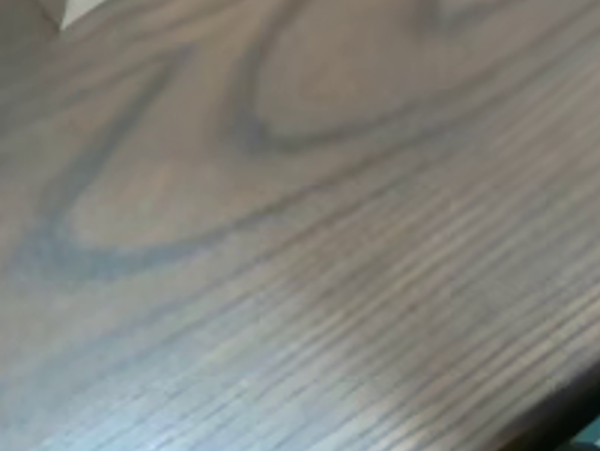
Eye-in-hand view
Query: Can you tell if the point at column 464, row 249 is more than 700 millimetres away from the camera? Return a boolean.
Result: false
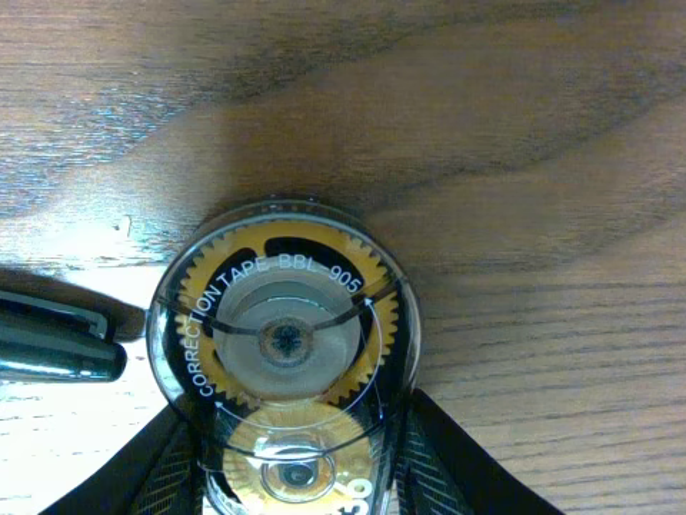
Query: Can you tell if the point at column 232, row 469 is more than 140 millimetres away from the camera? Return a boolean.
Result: false
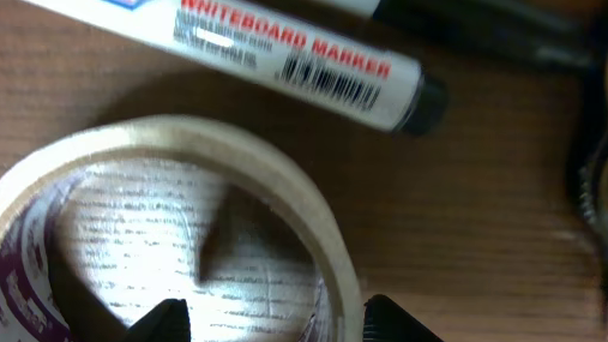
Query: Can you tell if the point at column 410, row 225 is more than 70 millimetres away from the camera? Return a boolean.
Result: true
